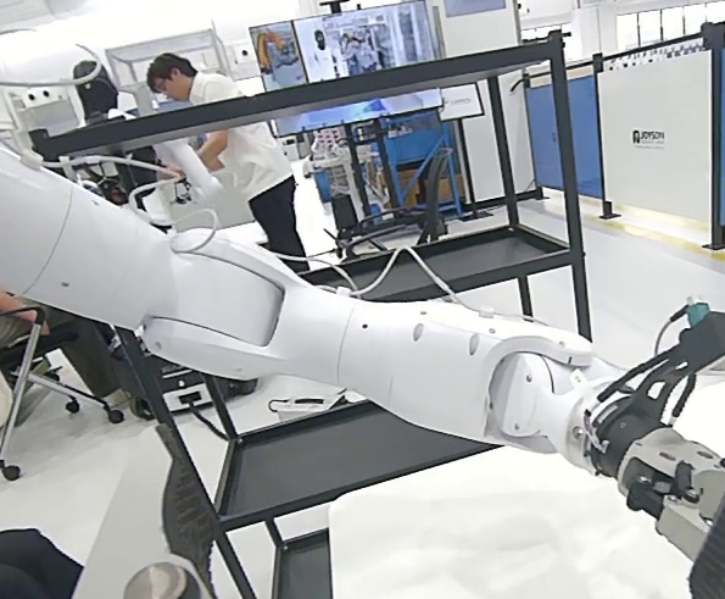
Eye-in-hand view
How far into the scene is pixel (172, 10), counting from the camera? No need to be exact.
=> approx. 517 cm
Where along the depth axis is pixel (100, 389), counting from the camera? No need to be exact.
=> approx. 218 cm
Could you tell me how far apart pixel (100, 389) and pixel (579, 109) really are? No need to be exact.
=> approx. 253 cm
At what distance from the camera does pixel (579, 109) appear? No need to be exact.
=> approx. 304 cm
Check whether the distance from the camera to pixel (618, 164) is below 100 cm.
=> no
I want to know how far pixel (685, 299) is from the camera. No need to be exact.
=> approx. 187 cm
